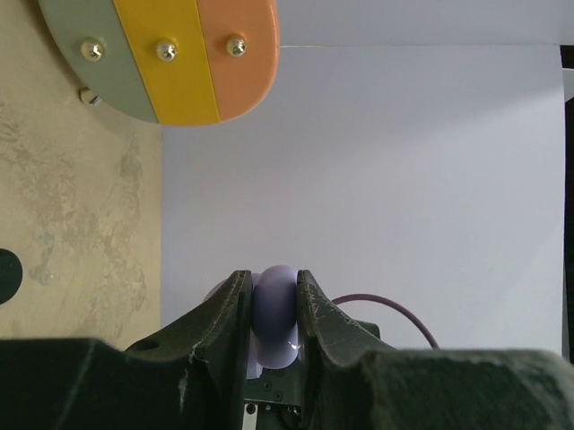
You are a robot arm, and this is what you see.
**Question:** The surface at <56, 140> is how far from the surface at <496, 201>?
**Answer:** 83.4 cm

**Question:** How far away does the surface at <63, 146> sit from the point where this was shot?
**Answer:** 40.4 cm

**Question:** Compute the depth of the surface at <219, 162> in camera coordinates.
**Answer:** 75.7 cm

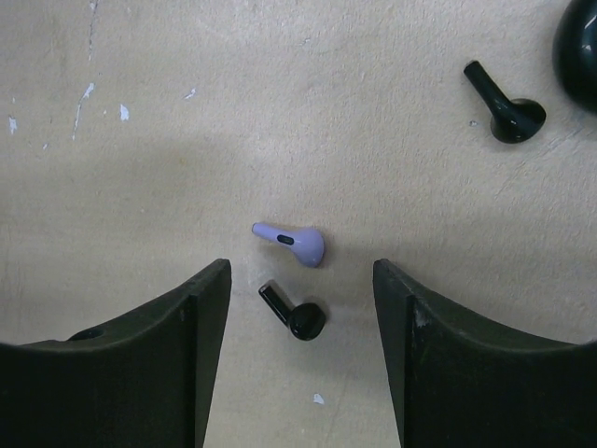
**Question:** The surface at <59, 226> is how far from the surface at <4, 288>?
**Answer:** 6.5 cm

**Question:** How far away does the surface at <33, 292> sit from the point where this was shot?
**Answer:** 21.2 cm

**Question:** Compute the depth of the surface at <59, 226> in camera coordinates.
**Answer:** 19.7 cm

